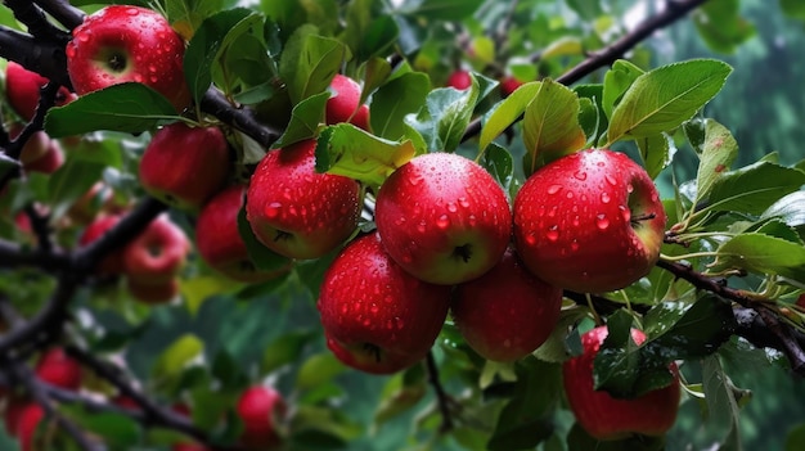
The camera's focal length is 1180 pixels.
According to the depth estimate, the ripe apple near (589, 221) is 58.5 centimetres from the camera.
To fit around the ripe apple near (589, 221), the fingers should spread 7.6 centimetres.
